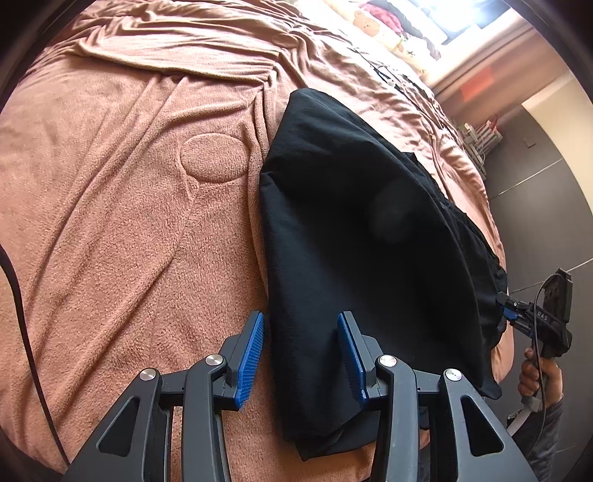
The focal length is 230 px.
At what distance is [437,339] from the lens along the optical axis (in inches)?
6.23

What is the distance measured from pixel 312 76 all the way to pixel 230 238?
0.315m

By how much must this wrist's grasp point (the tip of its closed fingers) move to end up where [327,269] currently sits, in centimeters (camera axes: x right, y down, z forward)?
(1.8, -2.7, 0.3)

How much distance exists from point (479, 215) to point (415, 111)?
338mm

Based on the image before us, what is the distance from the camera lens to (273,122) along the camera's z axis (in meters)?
0.176

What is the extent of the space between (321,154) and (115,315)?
148mm

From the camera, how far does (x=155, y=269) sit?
0.098 meters

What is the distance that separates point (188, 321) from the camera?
0.332 ft

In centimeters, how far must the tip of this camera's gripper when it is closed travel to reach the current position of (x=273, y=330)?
2.2

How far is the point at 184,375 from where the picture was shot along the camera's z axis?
0.223ft

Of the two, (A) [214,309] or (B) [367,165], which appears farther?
(B) [367,165]

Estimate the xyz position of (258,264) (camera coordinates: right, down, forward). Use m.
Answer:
(-0.023, 0.005, 0.132)

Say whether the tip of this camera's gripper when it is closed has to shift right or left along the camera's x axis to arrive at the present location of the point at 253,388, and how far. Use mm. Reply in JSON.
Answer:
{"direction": "left", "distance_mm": 22}

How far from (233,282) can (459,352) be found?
0.634 ft

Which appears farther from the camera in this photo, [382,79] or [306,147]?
[382,79]

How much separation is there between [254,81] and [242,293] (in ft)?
0.735

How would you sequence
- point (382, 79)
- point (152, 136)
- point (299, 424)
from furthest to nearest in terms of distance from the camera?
1. point (382, 79)
2. point (152, 136)
3. point (299, 424)

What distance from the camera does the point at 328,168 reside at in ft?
0.456

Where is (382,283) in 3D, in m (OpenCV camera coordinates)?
(0.059, 0.019, 0.151)

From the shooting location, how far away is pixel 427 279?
159 mm

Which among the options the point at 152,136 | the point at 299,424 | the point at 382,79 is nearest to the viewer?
the point at 299,424

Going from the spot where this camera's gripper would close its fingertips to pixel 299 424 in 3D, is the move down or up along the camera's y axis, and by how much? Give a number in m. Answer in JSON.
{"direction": "down", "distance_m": 0.050}

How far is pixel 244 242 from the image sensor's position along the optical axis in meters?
0.132

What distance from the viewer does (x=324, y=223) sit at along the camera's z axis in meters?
0.146

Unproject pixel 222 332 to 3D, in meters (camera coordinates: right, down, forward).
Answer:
(-0.038, 0.039, 0.108)

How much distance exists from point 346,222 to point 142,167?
0.466 feet

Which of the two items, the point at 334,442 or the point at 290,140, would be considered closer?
the point at 334,442
